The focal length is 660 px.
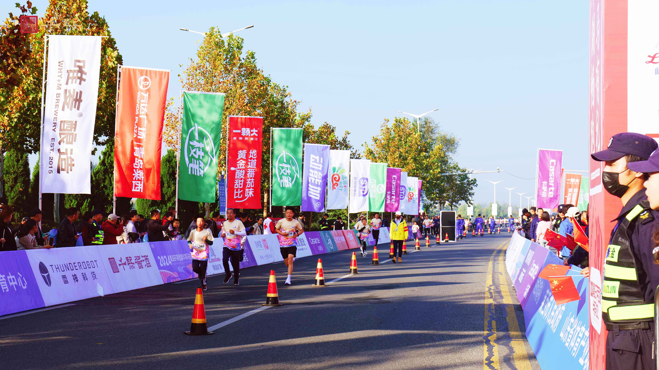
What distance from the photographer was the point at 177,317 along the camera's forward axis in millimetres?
10422

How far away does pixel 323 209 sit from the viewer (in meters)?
31.2

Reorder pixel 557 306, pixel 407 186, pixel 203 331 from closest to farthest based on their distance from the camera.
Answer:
pixel 557 306, pixel 203 331, pixel 407 186

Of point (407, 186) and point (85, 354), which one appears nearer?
point (85, 354)

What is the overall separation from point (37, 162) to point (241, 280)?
30137 mm

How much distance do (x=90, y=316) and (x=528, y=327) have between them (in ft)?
22.2

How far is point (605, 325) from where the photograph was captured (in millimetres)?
3541

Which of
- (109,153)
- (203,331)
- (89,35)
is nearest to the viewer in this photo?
(203,331)

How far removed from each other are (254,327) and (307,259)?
54.3 ft

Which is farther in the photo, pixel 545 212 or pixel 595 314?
pixel 545 212

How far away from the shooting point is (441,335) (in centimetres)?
893

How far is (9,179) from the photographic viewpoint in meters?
42.0

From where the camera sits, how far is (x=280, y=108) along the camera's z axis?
46.8 meters

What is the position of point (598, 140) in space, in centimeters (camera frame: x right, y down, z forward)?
(178, -30, 434)

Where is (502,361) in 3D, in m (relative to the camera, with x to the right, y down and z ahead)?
(1.95, 1.98, 7.38)

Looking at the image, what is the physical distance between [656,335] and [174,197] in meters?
42.2

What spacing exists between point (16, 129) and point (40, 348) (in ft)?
79.1

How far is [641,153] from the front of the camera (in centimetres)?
353

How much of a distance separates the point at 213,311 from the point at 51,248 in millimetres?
3601

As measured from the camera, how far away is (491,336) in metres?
8.93

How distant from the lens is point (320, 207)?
31.0 m

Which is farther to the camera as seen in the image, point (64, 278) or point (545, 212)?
point (545, 212)

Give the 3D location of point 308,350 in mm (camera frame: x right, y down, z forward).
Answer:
(-245, 1970, 7797)
